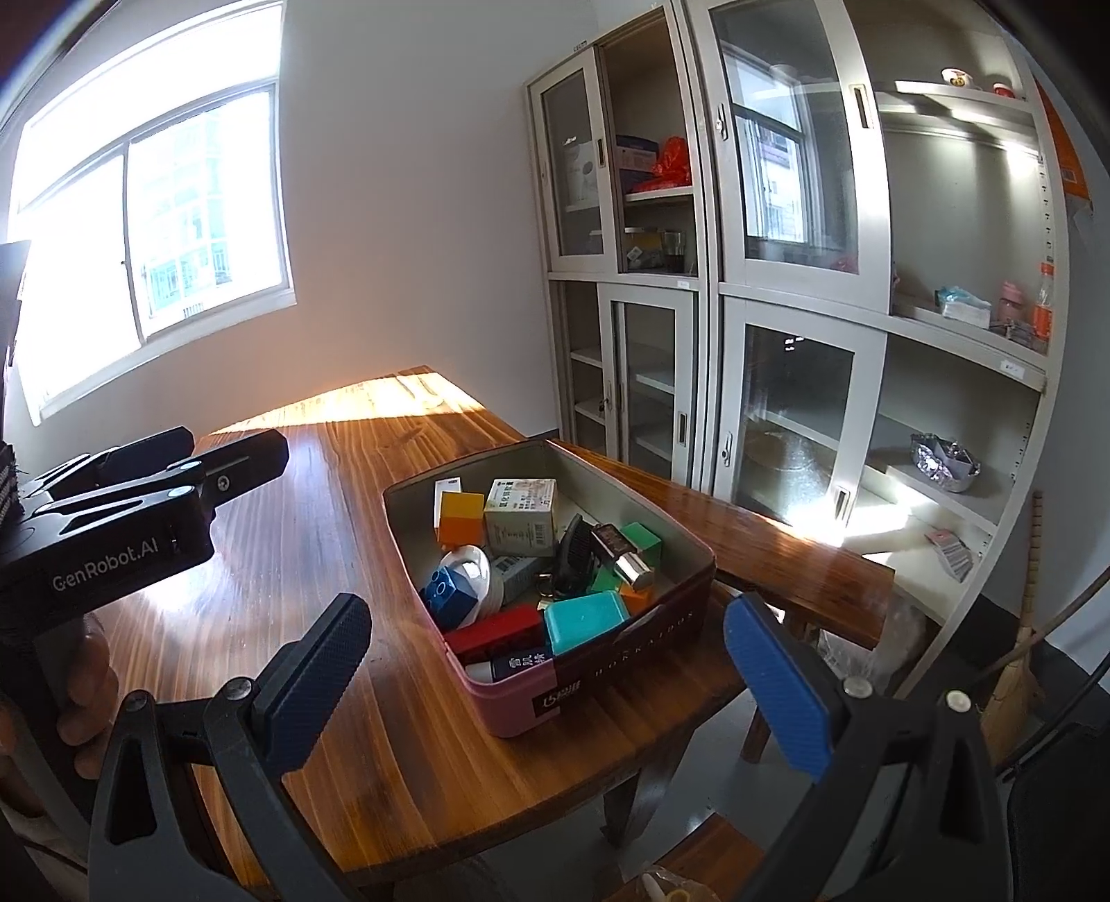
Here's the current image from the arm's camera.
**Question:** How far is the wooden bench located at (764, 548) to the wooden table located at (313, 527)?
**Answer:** Around 79.0 centimeters.

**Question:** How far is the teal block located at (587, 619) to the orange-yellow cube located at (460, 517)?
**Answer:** Around 11.6 centimeters.

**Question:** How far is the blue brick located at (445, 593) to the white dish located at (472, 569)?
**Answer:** Around 3.4 centimeters.

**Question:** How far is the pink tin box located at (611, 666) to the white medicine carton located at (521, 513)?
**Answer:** Around 12.2 centimeters.

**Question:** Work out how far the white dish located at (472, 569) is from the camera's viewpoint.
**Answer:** Around 28.8 centimeters.

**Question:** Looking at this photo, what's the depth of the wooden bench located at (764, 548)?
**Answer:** Around 77.8 centimeters.

